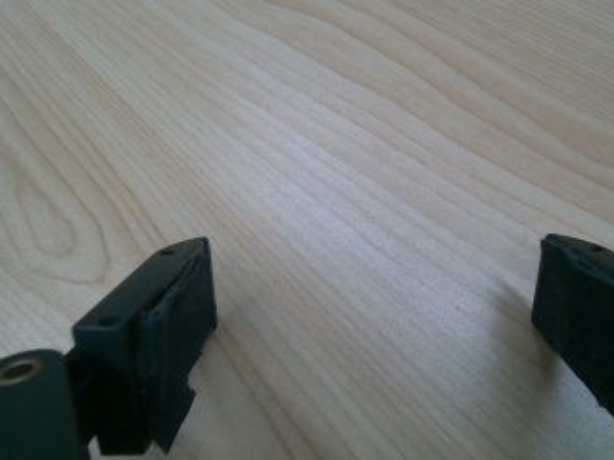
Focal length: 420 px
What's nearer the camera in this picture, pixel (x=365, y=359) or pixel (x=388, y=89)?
pixel (x=365, y=359)
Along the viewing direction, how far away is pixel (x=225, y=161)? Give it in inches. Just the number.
5.0
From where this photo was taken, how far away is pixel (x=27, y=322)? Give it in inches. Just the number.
4.2
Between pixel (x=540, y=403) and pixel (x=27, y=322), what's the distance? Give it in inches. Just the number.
4.8
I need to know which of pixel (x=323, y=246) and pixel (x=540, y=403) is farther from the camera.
pixel (x=323, y=246)
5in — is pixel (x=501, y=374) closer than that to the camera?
yes
